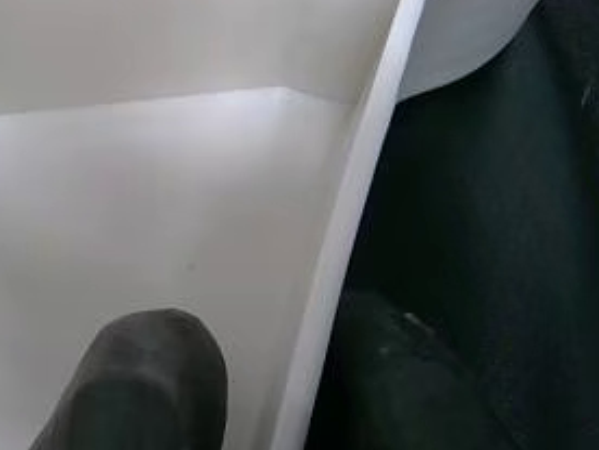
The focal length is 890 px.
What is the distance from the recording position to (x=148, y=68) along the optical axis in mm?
137

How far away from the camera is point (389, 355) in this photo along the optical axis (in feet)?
0.251

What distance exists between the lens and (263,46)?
137mm

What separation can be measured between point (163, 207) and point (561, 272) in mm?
59

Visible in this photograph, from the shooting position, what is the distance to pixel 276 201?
0.134 m

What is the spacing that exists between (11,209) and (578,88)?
0.309ft

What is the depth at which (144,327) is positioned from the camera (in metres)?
0.087

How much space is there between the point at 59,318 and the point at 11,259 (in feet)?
0.043

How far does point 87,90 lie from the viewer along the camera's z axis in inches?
5.47

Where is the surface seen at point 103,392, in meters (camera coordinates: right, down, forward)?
(-0.016, 0.014, 0.069)

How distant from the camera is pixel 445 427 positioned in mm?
67

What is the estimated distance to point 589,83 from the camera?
0.498 feet

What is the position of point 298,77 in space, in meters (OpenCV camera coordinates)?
(0.000, -0.023, 0.142)

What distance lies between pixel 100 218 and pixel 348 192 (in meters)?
0.053

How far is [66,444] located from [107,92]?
0.085 meters

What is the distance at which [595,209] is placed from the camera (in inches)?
5.50

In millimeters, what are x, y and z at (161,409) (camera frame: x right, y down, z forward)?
(-11, 15, 68)
